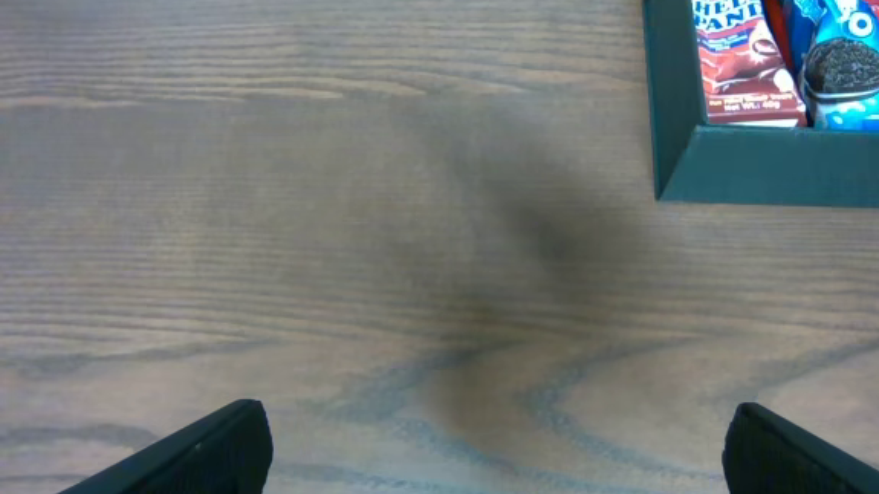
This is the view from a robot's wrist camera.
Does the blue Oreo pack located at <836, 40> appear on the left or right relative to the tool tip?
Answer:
Right, I think.
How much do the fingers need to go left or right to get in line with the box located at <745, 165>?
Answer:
It's 143 millimetres to the right.
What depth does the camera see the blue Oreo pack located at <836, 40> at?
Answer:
The blue Oreo pack located at <836, 40> sits about 269 millimetres away.
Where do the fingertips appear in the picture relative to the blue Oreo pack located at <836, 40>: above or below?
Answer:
The fingertips appear below the blue Oreo pack located at <836, 40> in the picture.
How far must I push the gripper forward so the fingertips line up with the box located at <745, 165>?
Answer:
203 millimetres in the pointing direction.
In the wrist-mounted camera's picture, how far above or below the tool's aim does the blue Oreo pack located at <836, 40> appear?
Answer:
About 58 millimetres up.
